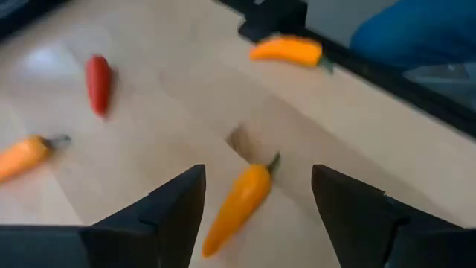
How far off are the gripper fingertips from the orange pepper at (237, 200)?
About 2.2 cm.
